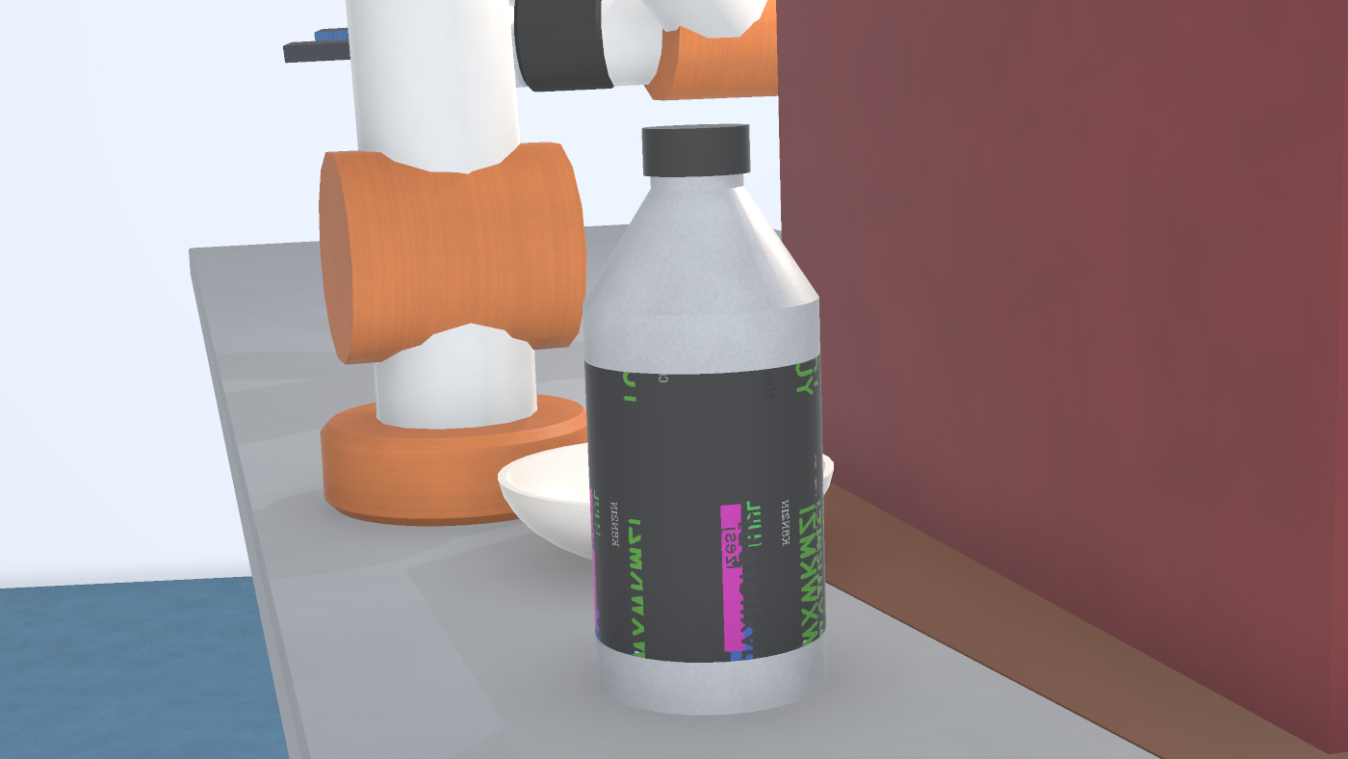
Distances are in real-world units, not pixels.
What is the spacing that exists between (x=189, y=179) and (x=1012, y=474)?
318.7cm

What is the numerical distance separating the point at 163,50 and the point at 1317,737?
3.372 metres

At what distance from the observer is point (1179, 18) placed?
0.527m

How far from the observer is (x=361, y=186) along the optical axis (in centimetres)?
75.1

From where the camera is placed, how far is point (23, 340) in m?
3.665

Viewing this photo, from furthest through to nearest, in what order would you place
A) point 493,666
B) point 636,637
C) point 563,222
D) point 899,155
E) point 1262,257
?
point 563,222
point 899,155
point 493,666
point 636,637
point 1262,257

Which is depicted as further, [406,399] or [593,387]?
[406,399]

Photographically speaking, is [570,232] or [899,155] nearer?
[899,155]

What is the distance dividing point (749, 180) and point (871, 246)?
2980 millimetres

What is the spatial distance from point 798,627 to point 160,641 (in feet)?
9.813

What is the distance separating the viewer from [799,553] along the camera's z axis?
21.12 inches

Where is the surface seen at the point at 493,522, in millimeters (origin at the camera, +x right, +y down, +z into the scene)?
(-71, 56, 764)

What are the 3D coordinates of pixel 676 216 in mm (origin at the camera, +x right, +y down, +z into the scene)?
(1, -44, 527)

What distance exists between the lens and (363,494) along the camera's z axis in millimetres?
766

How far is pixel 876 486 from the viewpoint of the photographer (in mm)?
765

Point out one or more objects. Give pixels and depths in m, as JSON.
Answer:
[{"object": "bottle", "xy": [705, 444], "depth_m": 0.520}]

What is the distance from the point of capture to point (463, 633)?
0.617m

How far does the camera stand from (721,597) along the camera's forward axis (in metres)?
0.527
